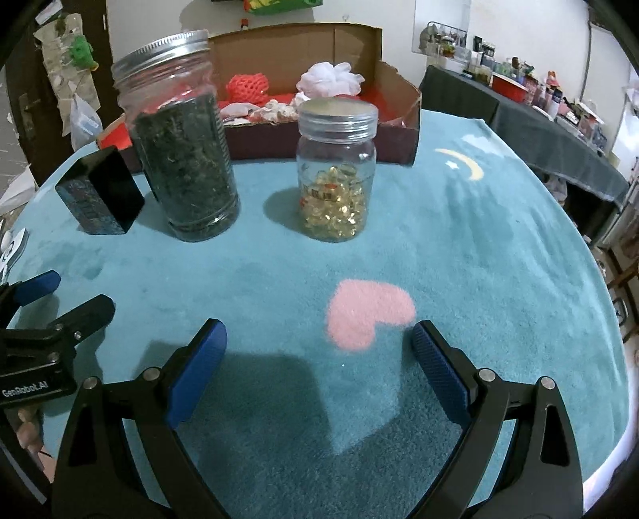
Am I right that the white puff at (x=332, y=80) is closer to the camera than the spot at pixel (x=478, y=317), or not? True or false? False
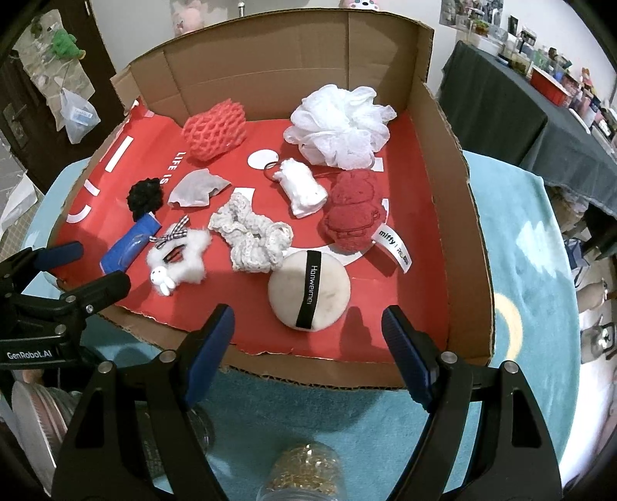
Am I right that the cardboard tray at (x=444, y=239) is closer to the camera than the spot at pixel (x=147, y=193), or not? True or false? True
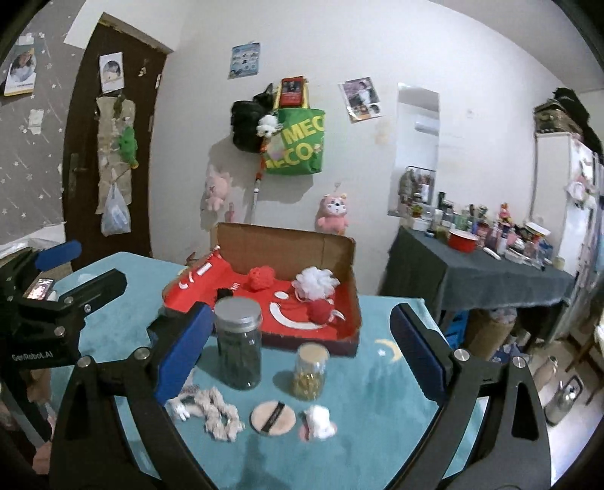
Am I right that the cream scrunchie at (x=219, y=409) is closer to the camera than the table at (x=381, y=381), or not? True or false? True
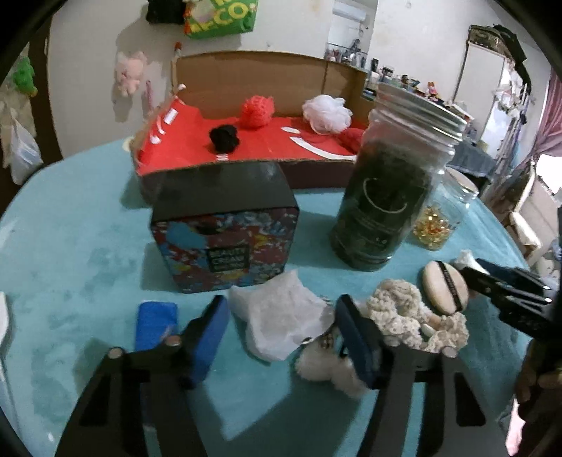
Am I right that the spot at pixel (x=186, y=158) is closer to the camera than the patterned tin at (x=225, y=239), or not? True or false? False
